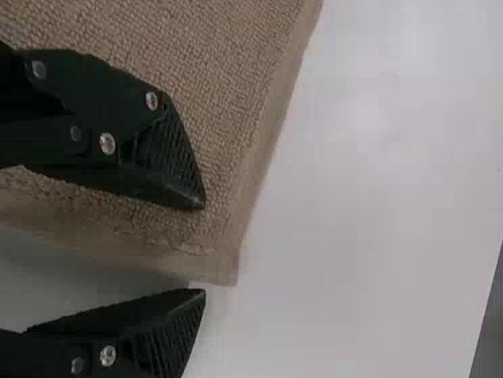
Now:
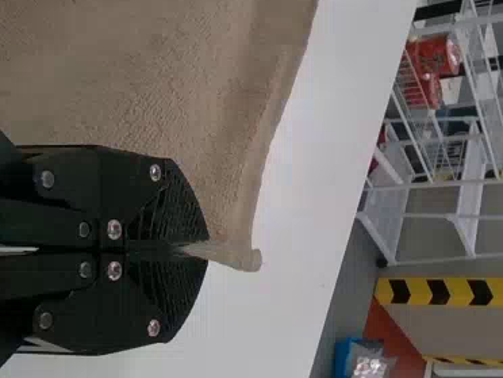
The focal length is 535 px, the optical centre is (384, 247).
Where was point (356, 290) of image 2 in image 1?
out of view
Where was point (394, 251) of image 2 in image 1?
out of view
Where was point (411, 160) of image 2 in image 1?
out of view
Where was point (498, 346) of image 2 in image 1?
out of view
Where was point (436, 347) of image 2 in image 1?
out of view
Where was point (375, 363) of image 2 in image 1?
out of view
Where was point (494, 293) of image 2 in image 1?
out of view
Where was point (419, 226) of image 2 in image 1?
out of view
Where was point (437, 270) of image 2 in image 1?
out of view
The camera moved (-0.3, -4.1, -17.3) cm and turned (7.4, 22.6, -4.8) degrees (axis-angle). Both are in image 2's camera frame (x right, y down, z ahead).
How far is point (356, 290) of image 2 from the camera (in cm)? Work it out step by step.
Same point in image 1: out of view, so can't triangulate
Depth ≈ 233.1 cm
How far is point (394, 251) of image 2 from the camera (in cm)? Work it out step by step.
Same point in image 1: out of view, so can't triangulate
Depth ≈ 250.3 cm
